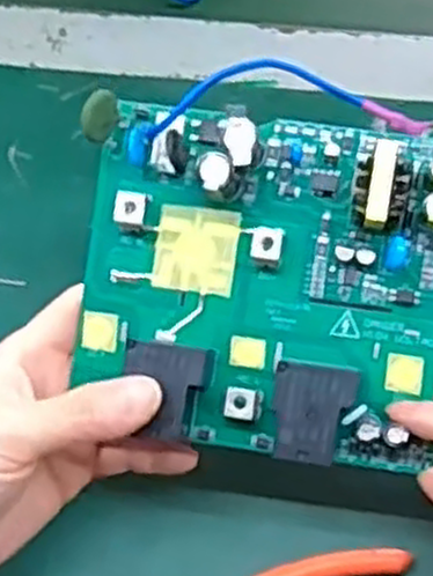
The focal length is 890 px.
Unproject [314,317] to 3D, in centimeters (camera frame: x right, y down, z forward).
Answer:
(3.4, 1.0, 30.5)

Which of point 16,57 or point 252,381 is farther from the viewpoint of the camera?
point 16,57

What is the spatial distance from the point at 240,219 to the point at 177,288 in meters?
0.03

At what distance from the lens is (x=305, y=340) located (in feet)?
1.00

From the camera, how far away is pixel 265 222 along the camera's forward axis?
0.31 metres

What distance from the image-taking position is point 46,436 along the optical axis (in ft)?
0.90

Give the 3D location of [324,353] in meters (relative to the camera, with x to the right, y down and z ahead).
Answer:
(0.038, 0.023, 0.304)

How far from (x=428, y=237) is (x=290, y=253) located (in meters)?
0.05

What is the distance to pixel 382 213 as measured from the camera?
0.929 ft

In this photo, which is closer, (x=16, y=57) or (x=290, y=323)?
(x=290, y=323)

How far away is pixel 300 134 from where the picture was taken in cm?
30.8

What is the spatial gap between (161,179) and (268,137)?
0.04 metres

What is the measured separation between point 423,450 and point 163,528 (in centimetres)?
10.9

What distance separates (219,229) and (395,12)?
0.931 feet

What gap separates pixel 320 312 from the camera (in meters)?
0.30

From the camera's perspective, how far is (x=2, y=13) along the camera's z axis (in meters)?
0.50

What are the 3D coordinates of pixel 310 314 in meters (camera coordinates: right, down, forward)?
(0.033, 0.009, 0.305)

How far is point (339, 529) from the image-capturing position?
0.34 metres

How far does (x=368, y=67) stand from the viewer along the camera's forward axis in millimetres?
465

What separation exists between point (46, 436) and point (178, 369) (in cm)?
4.7

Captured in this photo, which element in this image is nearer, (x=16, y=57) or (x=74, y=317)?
(x=74, y=317)
